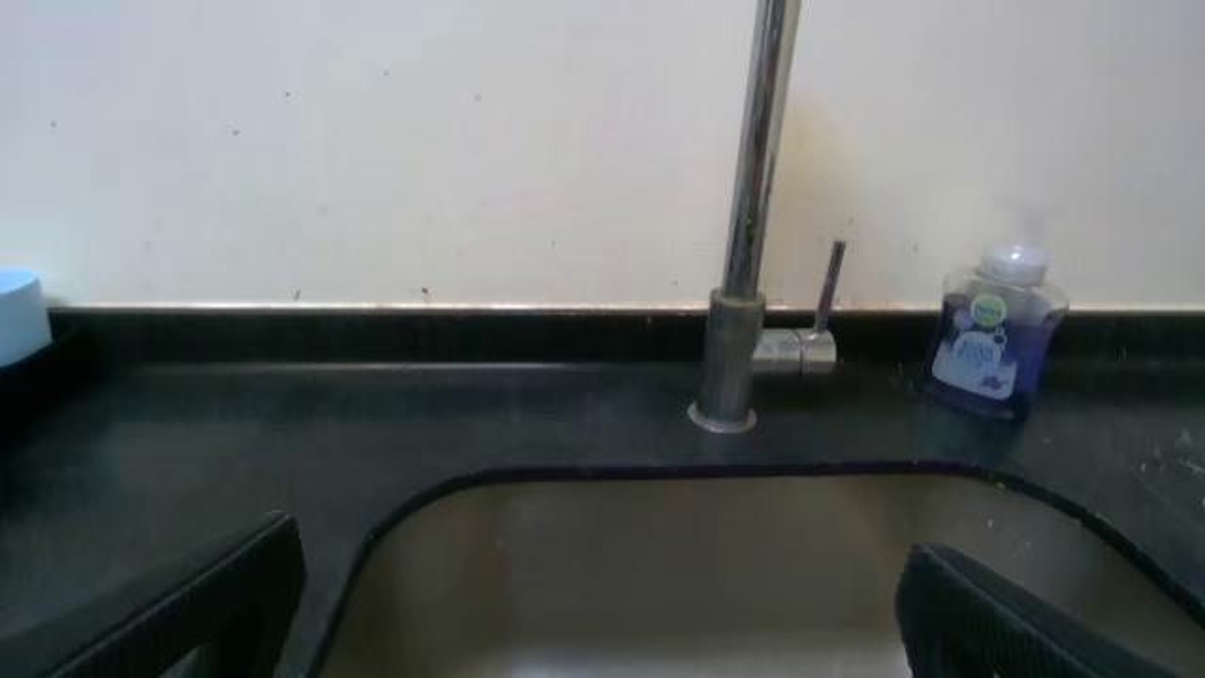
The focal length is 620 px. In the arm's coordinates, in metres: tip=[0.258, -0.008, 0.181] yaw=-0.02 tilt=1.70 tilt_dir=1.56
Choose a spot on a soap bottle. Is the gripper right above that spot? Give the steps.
Soap bottle: pixel (1002, 304)
Going straight down, the gripper lands: below the picture
Error right in the picture ≈ 0.227 m
Error up in the picture ≈ 0.296 m
Picture right, in the arm's axes = (cos(yaw), sin(yaw)) = (cos(-0.02), sin(-0.02)) = (1.000, -0.020)
Picture up, in the arm's axes = (-sin(yaw), cos(yaw)) = (0.020, 1.000)
Move = error right × picture right + error up × picture up = 0.227 × (1.000, -0.020) + 0.296 × (0.020, 1.000) = (0.233, 0.291) m
New position = tip + move = (0.258, -0.008) + (0.233, 0.291) = (0.491, 0.283) m
Length of the move = √(0.233² + 0.291²) = 0.373 m
Lined up (within 0.02 m)? 0.373 ≥ 0.02, so no
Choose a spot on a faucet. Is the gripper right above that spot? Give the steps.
Faucet: pixel (746, 349)
Going straight down, the gripper lands: below the picture
Error right in the picture ≈ 0.064 m
Error up in the picture ≈ 0.250 m
Picture right, in the arm's axes = (cos(yaw), sin(yaw)) = (cos(-0.02), sin(-0.02)) = (1.000, -0.020)
Picture up, in the arm's axes = (-sin(yaw), cos(yaw)) = (0.020, 1.000)
Move = error right × picture right + error up × picture up = 0.064 × (1.000, -0.020) + 0.250 × (0.020, 1.000) = (0.069, 0.249) m
New position = tip + move = (0.258, -0.008) + (0.069, 0.249) = (0.327, 0.241) m
Length of the move = √(0.069² + 0.249²) = 0.258 m
Lined up (within 0.02 m)? 0.258 ≥ 0.02, so no
